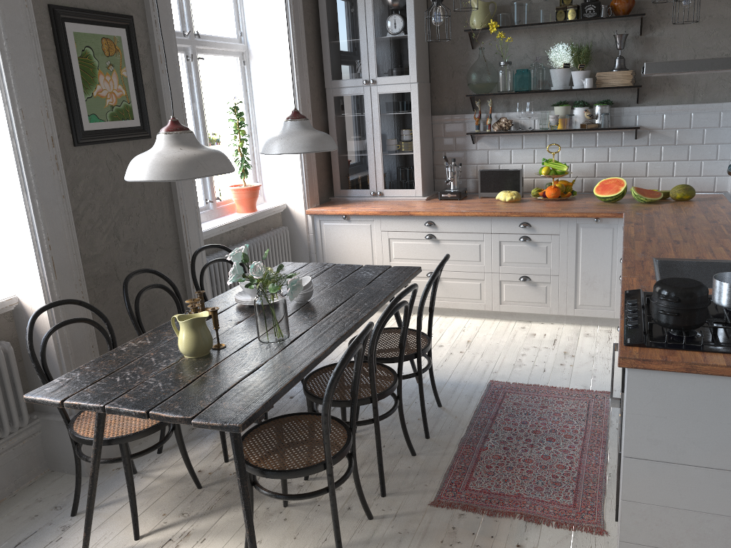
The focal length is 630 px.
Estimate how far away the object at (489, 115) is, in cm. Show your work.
Edge pixels: (489, 98), (489, 132)
True span ≈ 27.2 cm
Apparent span = 132 − 98 = 34 px
Depth = focal length × true span ÷ apparent span = 630 × 27.2 ÷ 34 = 504.0 cm
